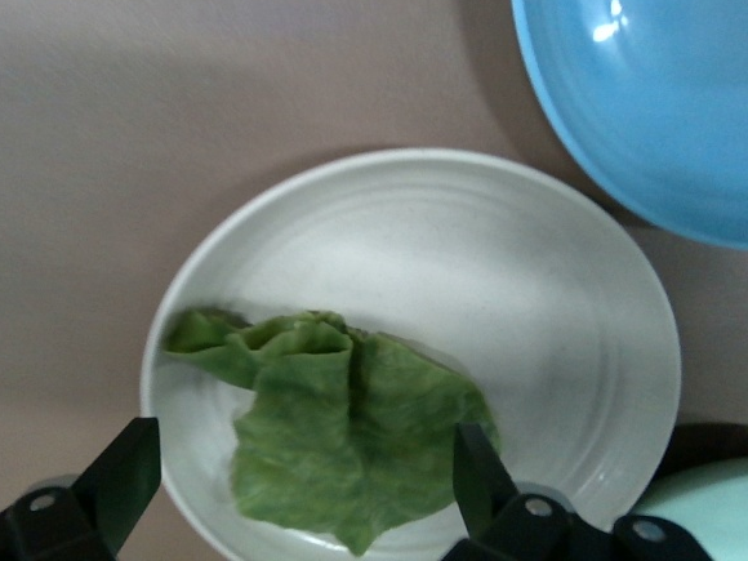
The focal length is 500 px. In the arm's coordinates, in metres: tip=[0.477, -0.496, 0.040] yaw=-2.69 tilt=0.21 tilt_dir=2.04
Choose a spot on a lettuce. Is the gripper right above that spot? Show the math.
Lettuce: pixel (335, 437)
Going straight down, the gripper lands at: (311, 401)
Error right in the image: about 0.009 m
Error up in the image: about -0.018 m
Image right, in the arm's axes = (cos(yaw), sin(yaw)) = (cos(-2.69), sin(-2.69)) = (-0.900, -0.436)
Image up, in the arm's axes = (-sin(yaw), cos(yaw)) = (0.436, -0.900)
Move = error right * image right + error up * image up = 0.009 * (-0.900, -0.436) + (-0.018) * (0.436, -0.900) = (-0.016, 0.012) m
Target = tip + move = (0.477, -0.496) + (-0.016, 0.012) = (0.461, -0.484) m
Length of the move = sqrt((-0.016)^2 + 0.012^2) = 0.02000 m
Lined up (within 0.02 m)? 0.02000 >= 0.02, so no
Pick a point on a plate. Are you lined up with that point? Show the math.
Plate: pixel (530, 290)
Going straight down, the gripper lands at: (311, 401)
Error right in the image: about 0.084 m
Error up in the image: about 0.038 m
Image right, in the arm's axes = (cos(yaw), sin(yaw)) = (cos(-2.69), sin(-2.69)) = (-0.900, -0.436)
Image up, in the arm's axes = (-sin(yaw), cos(yaw)) = (0.436, -0.900)
Move = error right * image right + error up * image up = 0.084 * (-0.900, -0.436) + 0.038 * (0.436, -0.900) = (-0.059, -0.071) m
Target = tip + move = (0.477, -0.496) + (-0.059, -0.071) = (0.418, -0.567) m
Length of the move = sqrt((-0.059)^2 + (-0.071)^2) = 0.092 m
Lined up (within 0.02 m)? 0.092 >= 0.02, so no
